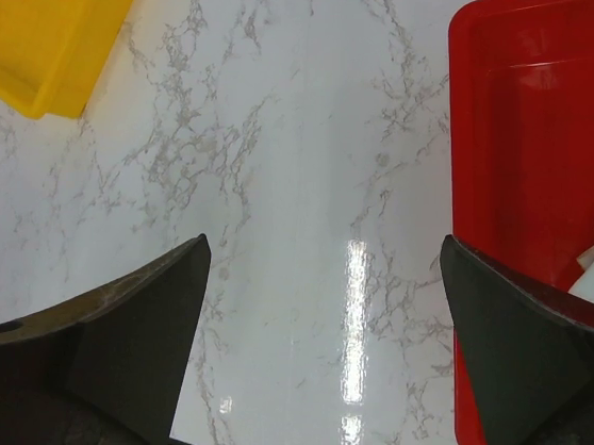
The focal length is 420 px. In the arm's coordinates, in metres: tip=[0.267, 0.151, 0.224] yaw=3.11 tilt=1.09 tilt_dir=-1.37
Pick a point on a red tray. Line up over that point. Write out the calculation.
Red tray: pixel (560, 67)
Spot straight below the gripper: (428, 257)
Gap right in the image ~ 0.109 m
Gap up in the image ~ 0.142 m
Image right, in the arm's axes = (cos(yaw), sin(yaw)) = (cos(3.11), sin(3.11)) = (-1.000, 0.032)
Image up, in the arm's axes = (-sin(yaw), cos(yaw)) = (-0.032, -1.000)
Move = gap right * image right + gap up * image up = 0.109 * (-1.000, 0.032) + 0.142 * (-0.032, -1.000) = (-0.114, -0.139) m
Target = tip + move = (0.267, 0.151) + (-0.114, -0.139) = (0.153, 0.012) m
Length of the move = sqrt((-0.114)**2 + (-0.139)**2) = 0.180 m
Already lined up (within 0.02 m)? 0.180 >= 0.02, so no
